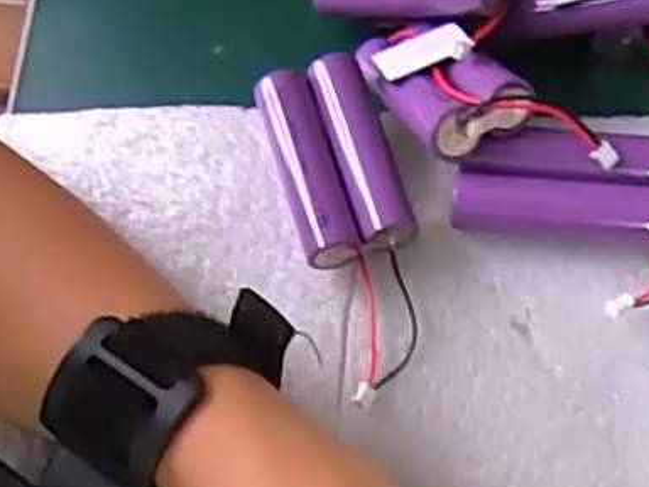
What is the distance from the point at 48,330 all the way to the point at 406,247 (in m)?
0.116

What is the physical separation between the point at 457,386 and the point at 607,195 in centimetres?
7.5

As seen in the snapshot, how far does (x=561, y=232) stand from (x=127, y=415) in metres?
0.147

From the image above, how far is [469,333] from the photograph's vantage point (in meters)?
0.293

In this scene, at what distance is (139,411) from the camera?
22.1 centimetres

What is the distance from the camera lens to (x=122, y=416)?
22.1 cm

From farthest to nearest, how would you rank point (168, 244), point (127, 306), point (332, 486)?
point (168, 244) → point (127, 306) → point (332, 486)

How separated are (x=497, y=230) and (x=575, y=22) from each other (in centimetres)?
8.2

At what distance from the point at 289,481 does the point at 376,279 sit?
0.335 feet

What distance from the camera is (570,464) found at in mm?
272

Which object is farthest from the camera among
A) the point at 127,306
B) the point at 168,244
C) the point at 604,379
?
the point at 168,244

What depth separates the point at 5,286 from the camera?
24.6cm

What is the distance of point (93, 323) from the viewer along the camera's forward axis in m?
0.234

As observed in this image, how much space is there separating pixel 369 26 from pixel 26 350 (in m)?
0.170

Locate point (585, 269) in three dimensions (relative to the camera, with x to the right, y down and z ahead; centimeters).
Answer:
(8.2, 0.8, 29.3)

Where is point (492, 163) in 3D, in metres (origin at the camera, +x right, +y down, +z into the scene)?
(0.054, -0.025, 0.300)

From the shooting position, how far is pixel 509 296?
0.295 meters

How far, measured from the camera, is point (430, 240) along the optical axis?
1.001ft

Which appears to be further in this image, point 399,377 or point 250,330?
point 399,377

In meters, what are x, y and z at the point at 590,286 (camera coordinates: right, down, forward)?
(0.083, 0.014, 0.290)

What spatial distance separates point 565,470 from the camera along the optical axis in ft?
0.889

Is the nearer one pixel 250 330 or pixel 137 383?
pixel 137 383
